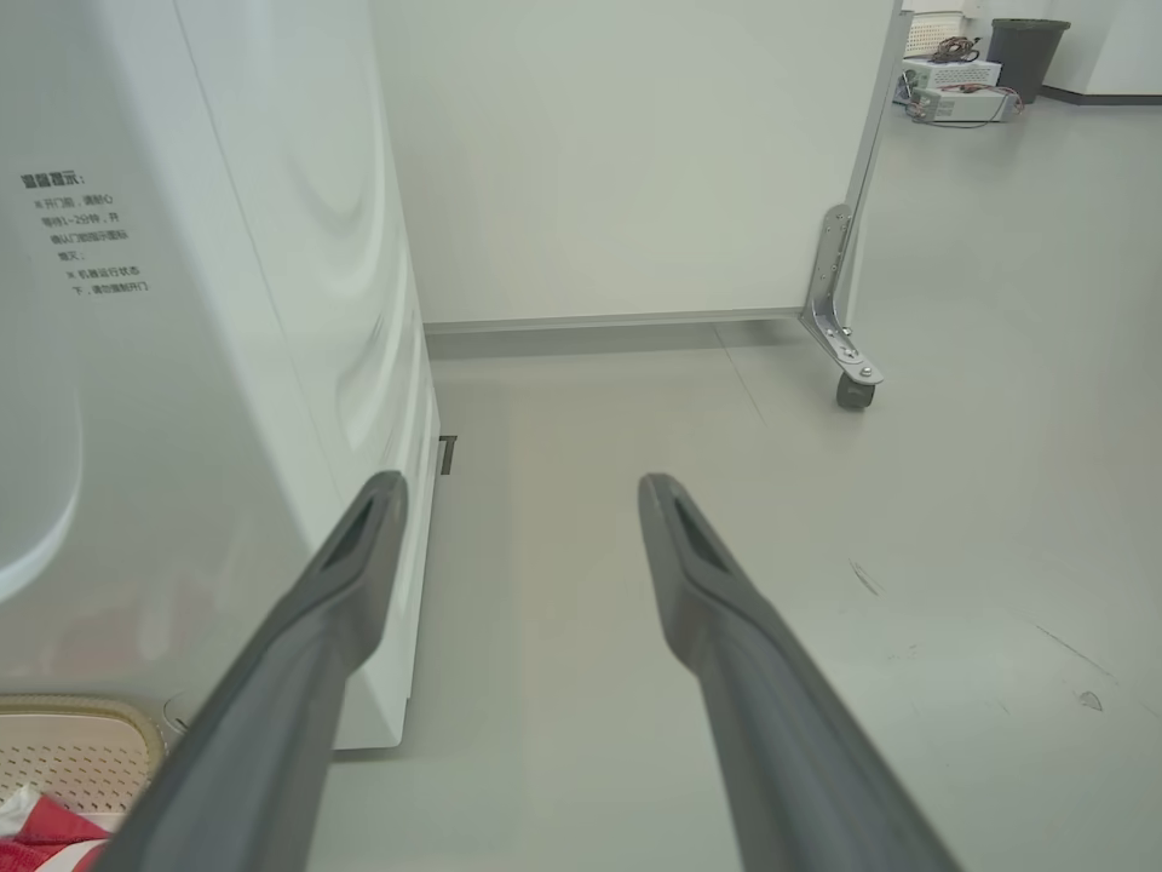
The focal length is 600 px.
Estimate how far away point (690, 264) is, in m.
0.822
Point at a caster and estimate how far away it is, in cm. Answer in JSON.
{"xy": [855, 390], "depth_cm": 76.7}
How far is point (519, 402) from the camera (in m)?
0.841
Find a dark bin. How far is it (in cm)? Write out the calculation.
Location: (1033, 42)
Endpoints: (990, 37), (1049, 64)
Apparent size = sqrt((1049 - 990)^2 + (64 - 37)^2) = 65 px
Actual size: about 22.9 cm
Distance from the camera = focal length * actual size / apparent size = 600 * 22.9 / 65 = 211.4 cm
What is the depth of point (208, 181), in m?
0.217
